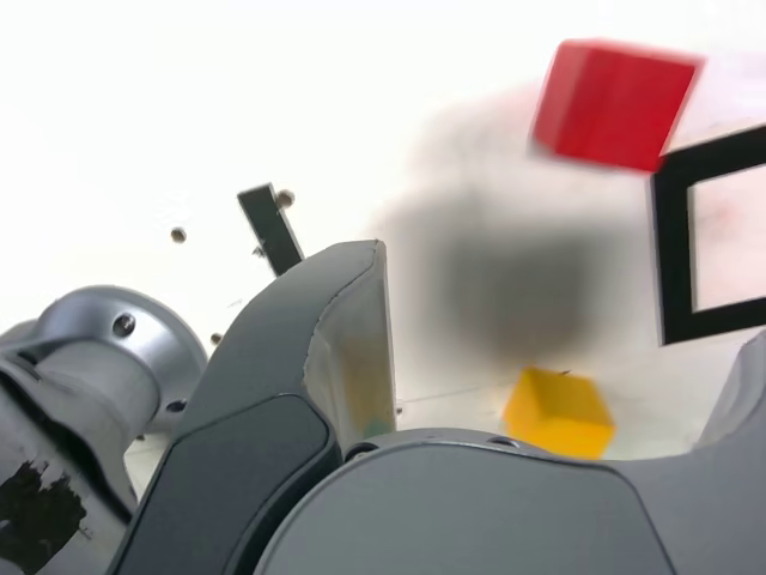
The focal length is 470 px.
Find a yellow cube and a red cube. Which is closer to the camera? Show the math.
Yellow cube: at (557, 413), depth: about 23.4 cm
Red cube: at (614, 106), depth: about 16.4 cm
Depths: 16.4 < 23.4
Answer: red cube
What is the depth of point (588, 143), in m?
0.170
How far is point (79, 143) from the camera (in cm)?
23.0
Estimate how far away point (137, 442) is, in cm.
32.8
